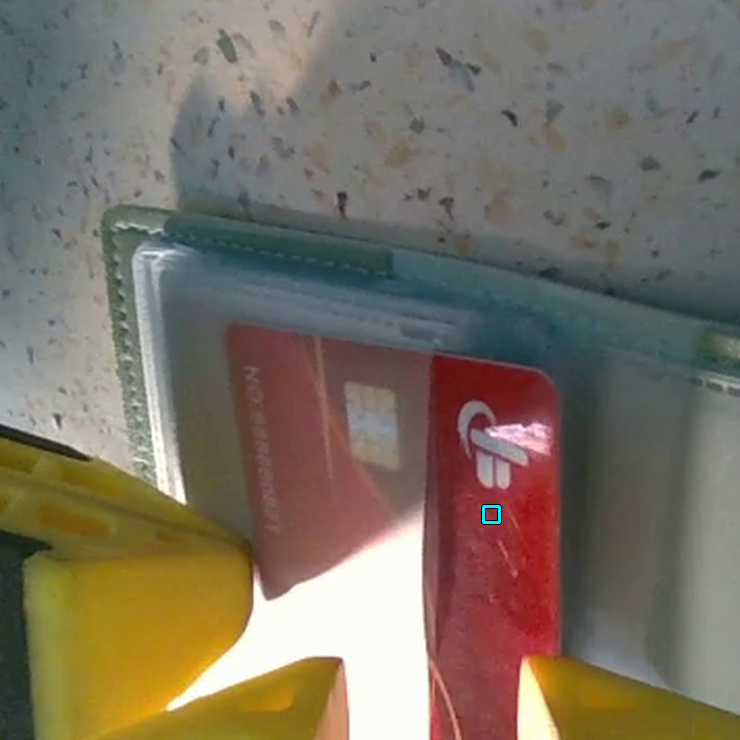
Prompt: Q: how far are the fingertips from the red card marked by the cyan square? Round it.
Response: 2 cm.

